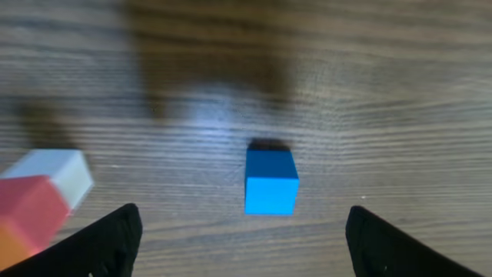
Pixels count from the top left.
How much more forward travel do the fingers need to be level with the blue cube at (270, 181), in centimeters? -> 2.7
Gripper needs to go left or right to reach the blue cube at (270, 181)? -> right
